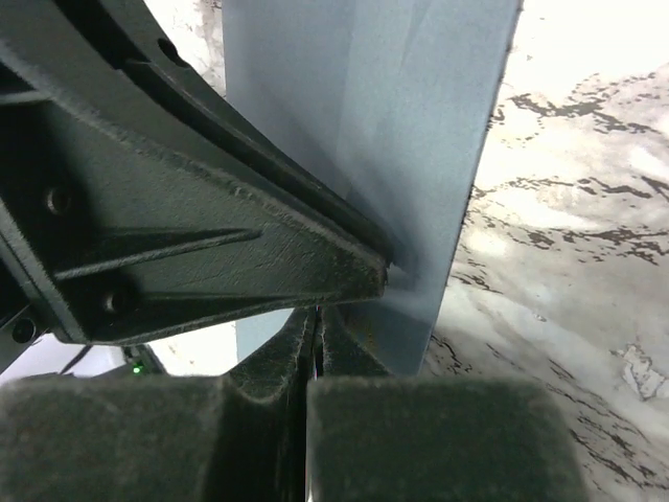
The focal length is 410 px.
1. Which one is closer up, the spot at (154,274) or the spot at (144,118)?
The spot at (144,118), I think.
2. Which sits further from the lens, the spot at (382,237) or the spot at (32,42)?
It's the spot at (382,237).
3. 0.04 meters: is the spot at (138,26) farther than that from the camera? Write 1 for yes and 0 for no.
1
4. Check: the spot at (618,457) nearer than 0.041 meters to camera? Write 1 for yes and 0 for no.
0
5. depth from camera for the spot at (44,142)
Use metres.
Somewhere near 0.090 meters.
